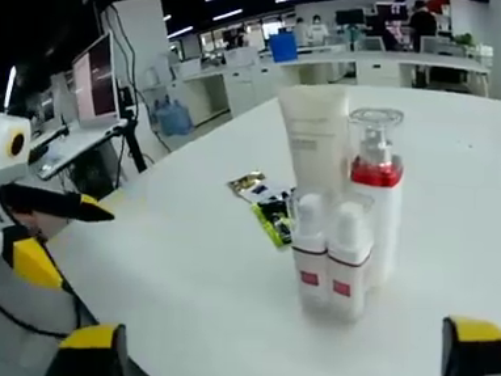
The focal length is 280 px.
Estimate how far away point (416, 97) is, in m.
0.843
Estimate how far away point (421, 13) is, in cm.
291.5
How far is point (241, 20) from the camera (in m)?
4.684
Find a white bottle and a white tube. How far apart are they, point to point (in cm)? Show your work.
White bottle: pixel (348, 244), depth ≈ 17.7 cm
White tube: pixel (314, 109), depth ≈ 19.7 cm
Gap across the image ≈ 9.9 cm
Depth gap = 19.7 − 17.7 = 2.0 cm
Distance = √(gap across the image² + depth gap²) = √(9.9² + 2.0²) = 10.1 cm
